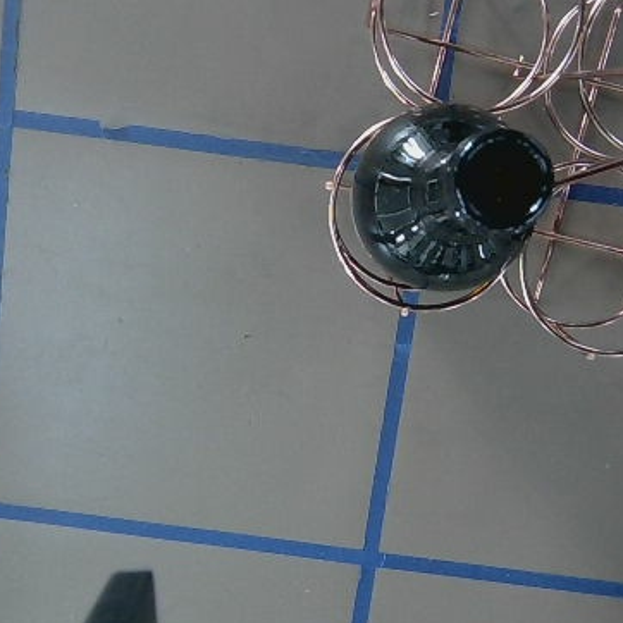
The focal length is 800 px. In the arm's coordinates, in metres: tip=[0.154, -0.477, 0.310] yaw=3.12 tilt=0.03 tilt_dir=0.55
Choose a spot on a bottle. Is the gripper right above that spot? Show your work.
Bottle: at (451, 185)
Spot straight below the gripper: (368, 330)
Gap right in the image ~ 0.018 m
Gap up in the image ~ 0.079 m
Image right, in the arm's axes = (cos(yaw), sin(yaw)) = (cos(3.12), sin(3.12)) = (-1.000, 0.022)
Image up, in the arm's axes = (-sin(yaw), cos(yaw)) = (-0.022, -1.000)
Move = gap right * image right + gap up * image up = 0.018 * (-1.000, 0.022) + 0.079 * (-0.022, -1.000) = (-0.020, -0.079) m
New position = tip + move = (0.154, -0.477) + (-0.020, -0.079) = (0.134, -0.556) m
Distance to move = sqrt((-0.020)**2 + (-0.079)**2) = 0.081 m
Lined up (within 0.02 m)? 0.081 >= 0.02, so no
